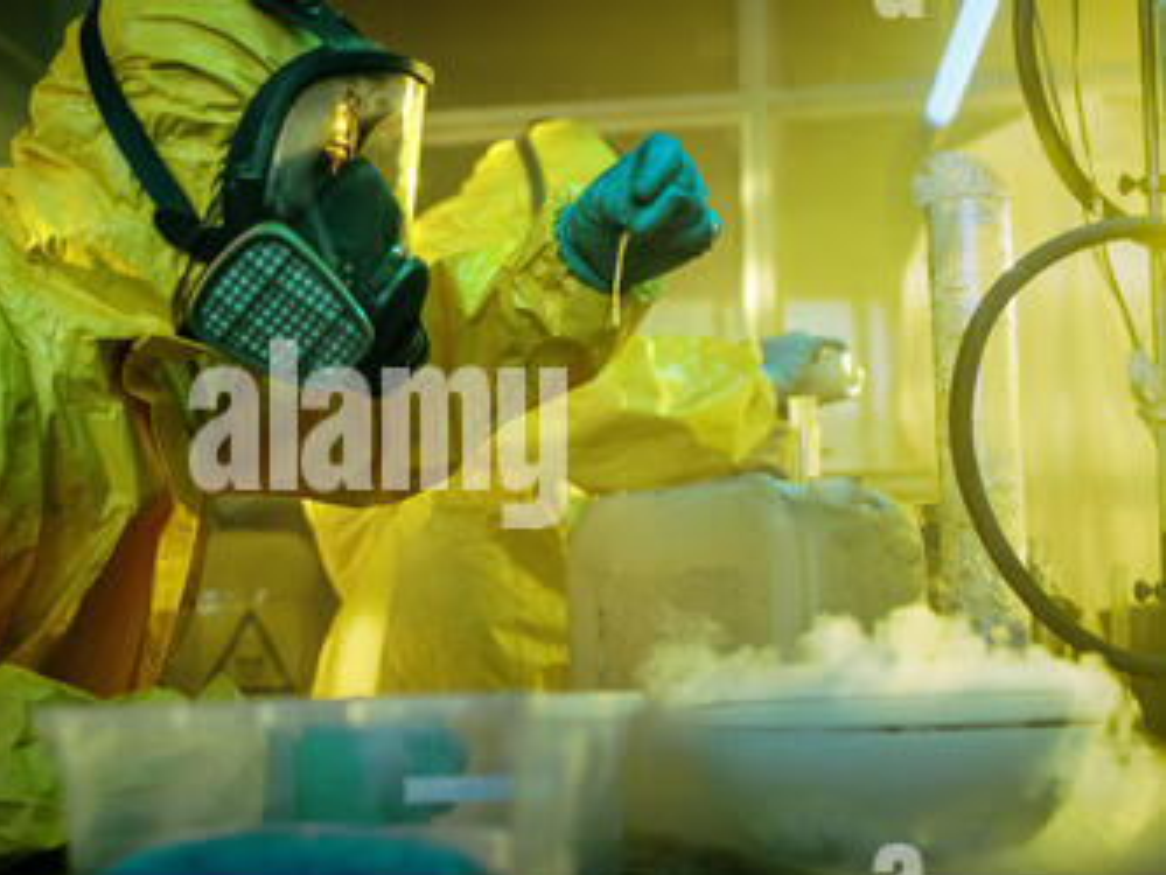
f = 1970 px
- camera to the clear plastic container at (355, 778) distance pls
Use centimeters. Roughly is fine.
- 108 centimetres
- Say which is more distant from the camera: the point at (355, 761) or the point at (1150, 673).
- the point at (1150, 673)
- Q: distance between the mask face shield visor at (348, 141) and the clear plastic container at (355, 778), in centimeters? Roughly is fine.
- 53 centimetres
- How do the point at (187, 817) and the mask face shield visor at (348, 141) compare, which is closer to the camera?
- the point at (187, 817)
- For this image, is the point at (222, 120) less than 310 centimetres away from the camera? Write 1 for yes and 0 for no.
- 1
- Determine the distance from the point at (1150, 673) to the point at (355, 761). Use centimeters. Roughly is fine.
- 55 centimetres
